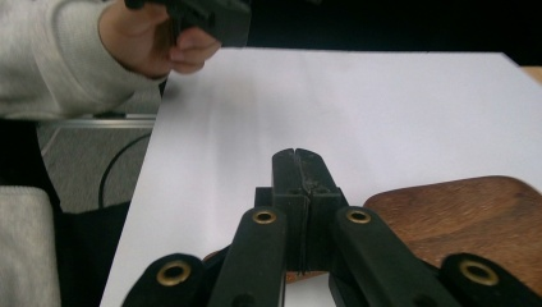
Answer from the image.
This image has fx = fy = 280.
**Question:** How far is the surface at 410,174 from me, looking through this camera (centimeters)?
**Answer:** 25.8 centimeters

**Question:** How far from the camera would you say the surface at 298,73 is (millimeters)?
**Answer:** 360 millimeters

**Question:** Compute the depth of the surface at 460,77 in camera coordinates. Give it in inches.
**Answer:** 14.9 inches

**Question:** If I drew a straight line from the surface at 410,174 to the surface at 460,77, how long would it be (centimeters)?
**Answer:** 21.9 centimeters

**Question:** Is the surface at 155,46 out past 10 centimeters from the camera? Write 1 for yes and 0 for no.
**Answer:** 1

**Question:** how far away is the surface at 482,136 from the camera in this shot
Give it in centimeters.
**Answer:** 30.0 centimeters

